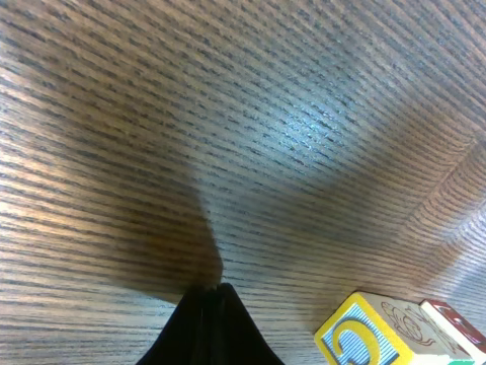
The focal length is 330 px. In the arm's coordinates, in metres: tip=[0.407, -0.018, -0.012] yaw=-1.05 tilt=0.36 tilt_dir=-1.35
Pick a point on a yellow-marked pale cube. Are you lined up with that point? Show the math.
Yellow-marked pale cube: at (357, 335)
Going straight down, the gripper lands at: (205, 289)
Gap right in the image ≈ 0.056 m
Gap up in the image ≈ -0.032 m
Image right, in the arm's axes = (cos(yaw), sin(yaw)) = (cos(-1.05), sin(-1.05)) = (0.498, -0.867)
Image up, in the arm's axes = (-sin(yaw), cos(yaw)) = (0.867, 0.498)
Move = gap right × image right + gap up × image up = 0.056 × (0.498, -0.867) + (-0.032) × (0.867, 0.498) = (0.000, -0.064) m
Target = tip + move = (0.407, -0.018) + (0.000, -0.064) = (0.407, -0.082) m
Length of the move = √(0.000² + (-0.064)²) = 0.064 m
Lined up (within 0.02 m)? 0.064 ≥ 0.02, so no
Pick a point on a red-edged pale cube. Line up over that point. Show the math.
Red-edged pale cube: at (455, 330)
Going straight down, the gripper lands at: (205, 289)
Gap right in the image ≈ 0.109 m
Gap up in the image ≈ -0.049 m
Image right, in the arm's axes = (cos(yaw), sin(yaw)) = (cos(-1.05), sin(-1.05)) = (0.498, -0.867)
Image up, in the arm's axes = (-sin(yaw), cos(yaw)) = (0.867, 0.498)
Move = gap right × image right + gap up × image up = 0.109 × (0.498, -0.867) + (-0.049) × (0.867, 0.498) = (0.012, -0.119) m
Target = tip + move = (0.407, -0.018) + (0.012, -0.119) = (0.419, -0.137) m
Length of the move = √(0.012² + (-0.119)²) = 0.120 m
Already lined up (within 0.02 m)? 0.120 ≥ 0.02, so no
